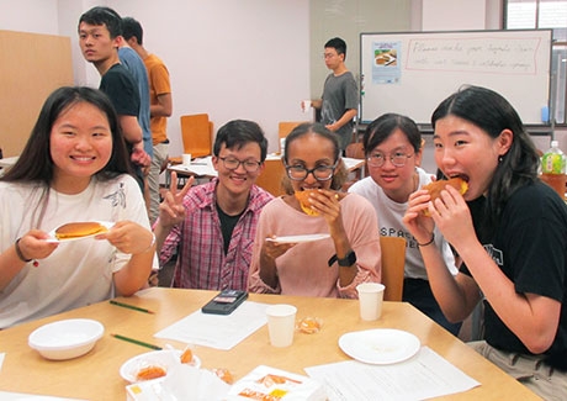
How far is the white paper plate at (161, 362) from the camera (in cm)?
127.5
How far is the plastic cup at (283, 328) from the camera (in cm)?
143.0
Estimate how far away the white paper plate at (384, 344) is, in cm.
141.9
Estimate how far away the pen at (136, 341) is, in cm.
147.5
